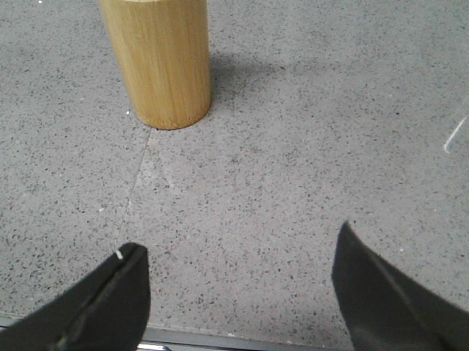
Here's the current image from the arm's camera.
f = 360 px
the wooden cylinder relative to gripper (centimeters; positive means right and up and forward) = -6, 7, 18
